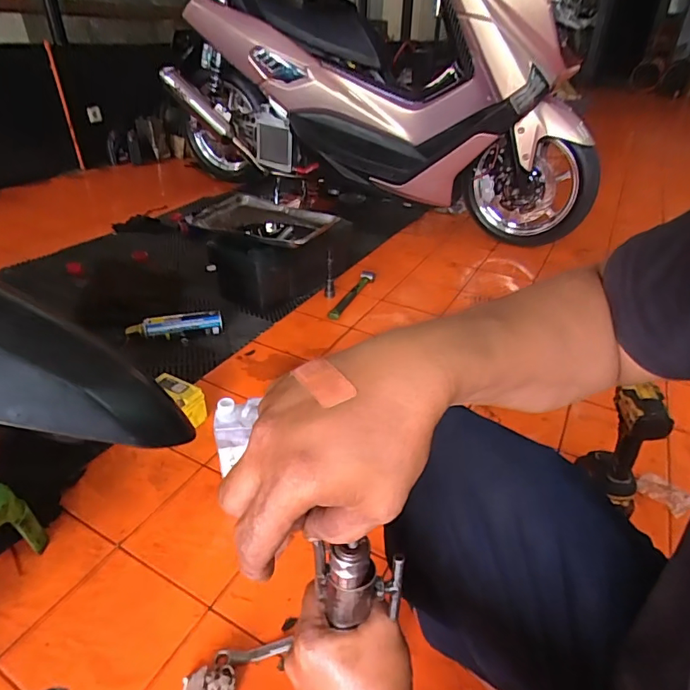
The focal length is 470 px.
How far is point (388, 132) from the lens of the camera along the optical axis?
1.811 meters

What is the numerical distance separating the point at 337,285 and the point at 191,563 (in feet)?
3.194

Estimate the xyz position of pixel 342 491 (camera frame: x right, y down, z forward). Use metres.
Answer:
(-0.001, 0.064, 0.204)

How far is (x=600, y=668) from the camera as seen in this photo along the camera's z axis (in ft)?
1.244

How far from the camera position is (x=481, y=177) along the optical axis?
68.96 inches

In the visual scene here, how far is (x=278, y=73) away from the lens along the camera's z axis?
178.7 centimetres

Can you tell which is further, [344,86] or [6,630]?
[344,86]

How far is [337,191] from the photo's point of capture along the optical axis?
2336 millimetres

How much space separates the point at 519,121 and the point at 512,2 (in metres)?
0.399

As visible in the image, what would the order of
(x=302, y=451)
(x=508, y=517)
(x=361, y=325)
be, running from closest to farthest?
(x=302, y=451), (x=508, y=517), (x=361, y=325)

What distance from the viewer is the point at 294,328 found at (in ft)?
4.398

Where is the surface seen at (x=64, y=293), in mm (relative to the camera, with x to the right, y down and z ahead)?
(-894, -164, 1496)

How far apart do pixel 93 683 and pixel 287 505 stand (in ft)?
2.047

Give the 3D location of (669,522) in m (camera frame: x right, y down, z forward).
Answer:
(0.581, 0.319, 0.842)

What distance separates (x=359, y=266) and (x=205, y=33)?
125.6 cm

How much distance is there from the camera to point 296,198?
233.1 cm

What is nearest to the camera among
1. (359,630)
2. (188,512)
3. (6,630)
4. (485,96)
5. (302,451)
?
(302,451)

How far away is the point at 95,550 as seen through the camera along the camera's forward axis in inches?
30.33

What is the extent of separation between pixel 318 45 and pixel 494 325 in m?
1.799

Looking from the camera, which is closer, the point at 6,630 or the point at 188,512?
the point at 6,630

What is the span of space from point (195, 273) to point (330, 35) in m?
0.986

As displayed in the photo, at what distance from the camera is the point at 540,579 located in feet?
1.340

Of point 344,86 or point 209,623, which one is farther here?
point 344,86
